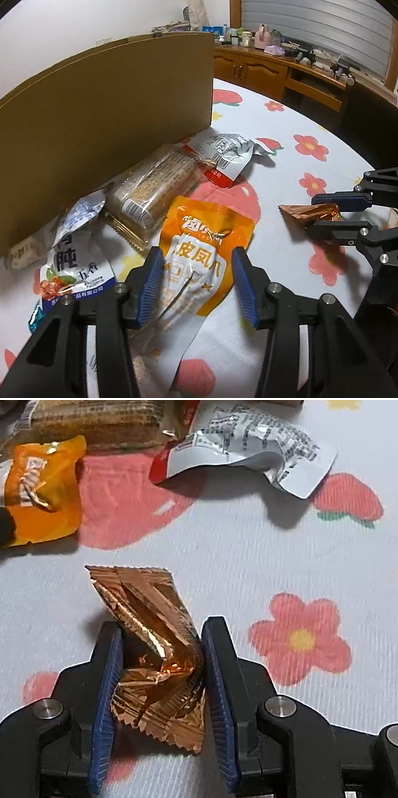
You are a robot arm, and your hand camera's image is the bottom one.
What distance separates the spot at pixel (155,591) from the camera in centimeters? Roughly 12.0 cm.
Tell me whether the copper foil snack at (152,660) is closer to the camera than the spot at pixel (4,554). Yes.
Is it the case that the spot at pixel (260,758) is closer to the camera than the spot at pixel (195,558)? Yes.
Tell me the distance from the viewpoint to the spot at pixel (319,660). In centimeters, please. Roughly 12.7 cm.
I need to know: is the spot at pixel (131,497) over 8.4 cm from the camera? Yes.
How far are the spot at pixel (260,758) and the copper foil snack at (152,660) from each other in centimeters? Roughly 4.3 cm.
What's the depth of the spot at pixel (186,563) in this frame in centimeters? Roughly 15.0 cm.
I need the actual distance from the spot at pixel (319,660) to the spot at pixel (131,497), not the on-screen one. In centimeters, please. Roughly 10.4 cm.
